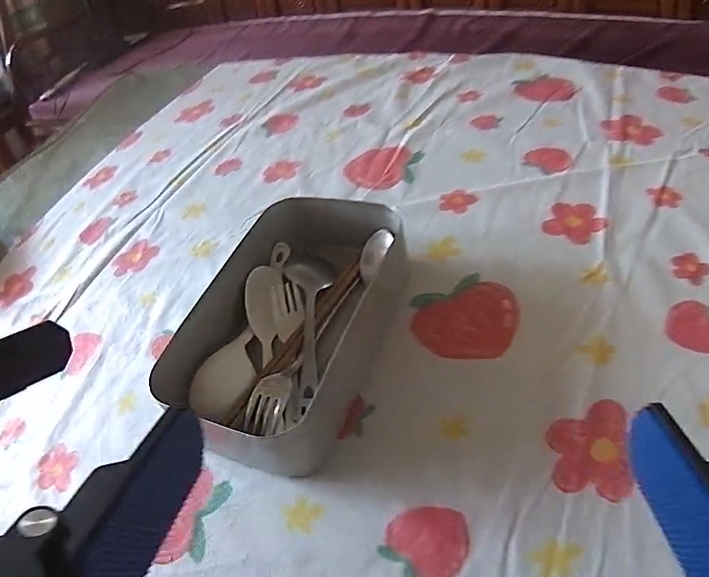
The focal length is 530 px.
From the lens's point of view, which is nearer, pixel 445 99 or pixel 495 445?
pixel 495 445

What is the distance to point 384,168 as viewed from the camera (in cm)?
54.7

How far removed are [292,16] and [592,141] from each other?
4.011 ft

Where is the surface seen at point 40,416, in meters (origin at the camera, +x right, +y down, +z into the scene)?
(-0.279, 0.113, 0.403)

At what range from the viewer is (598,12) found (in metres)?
1.09

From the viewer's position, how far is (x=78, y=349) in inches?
17.77

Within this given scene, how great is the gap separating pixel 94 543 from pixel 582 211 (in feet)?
1.48

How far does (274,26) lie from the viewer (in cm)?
139.9

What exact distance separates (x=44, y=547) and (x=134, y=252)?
51.0cm

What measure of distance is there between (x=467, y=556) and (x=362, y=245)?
0.27 m

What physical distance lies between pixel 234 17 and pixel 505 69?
124.6 cm

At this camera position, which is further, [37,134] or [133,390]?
[37,134]

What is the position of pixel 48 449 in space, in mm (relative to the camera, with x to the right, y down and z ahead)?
(-256, 134, 376)

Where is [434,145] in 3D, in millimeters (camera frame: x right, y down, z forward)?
(85, -154, 558)

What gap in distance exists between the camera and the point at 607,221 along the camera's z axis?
42.2cm

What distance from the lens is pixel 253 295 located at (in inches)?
16.36

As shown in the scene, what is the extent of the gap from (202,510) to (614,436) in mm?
266

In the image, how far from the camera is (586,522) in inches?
10.25

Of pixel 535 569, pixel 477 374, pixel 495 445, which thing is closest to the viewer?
pixel 535 569

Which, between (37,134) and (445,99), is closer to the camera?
(445,99)

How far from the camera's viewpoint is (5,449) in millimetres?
383

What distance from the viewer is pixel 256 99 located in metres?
0.76

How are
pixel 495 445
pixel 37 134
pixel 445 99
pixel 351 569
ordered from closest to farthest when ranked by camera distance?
pixel 351 569, pixel 495 445, pixel 445 99, pixel 37 134
